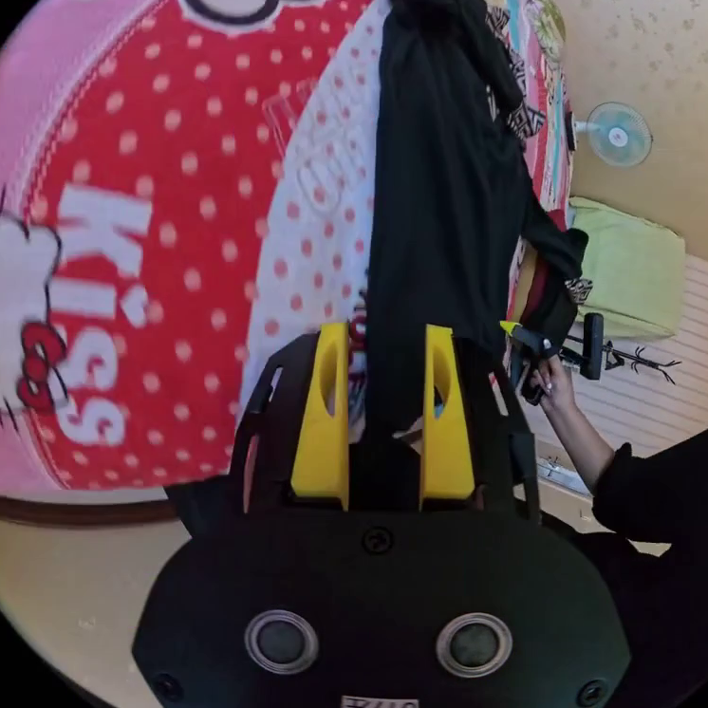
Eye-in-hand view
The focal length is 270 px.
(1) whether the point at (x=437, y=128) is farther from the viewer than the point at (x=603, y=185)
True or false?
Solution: false
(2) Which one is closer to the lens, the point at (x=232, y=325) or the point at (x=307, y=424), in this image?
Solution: the point at (x=307, y=424)
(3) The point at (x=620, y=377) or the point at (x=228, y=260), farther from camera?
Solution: the point at (x=620, y=377)
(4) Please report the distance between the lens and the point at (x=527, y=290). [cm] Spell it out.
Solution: fifty centimetres
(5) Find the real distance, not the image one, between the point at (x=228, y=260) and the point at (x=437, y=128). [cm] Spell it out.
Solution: seventeen centimetres
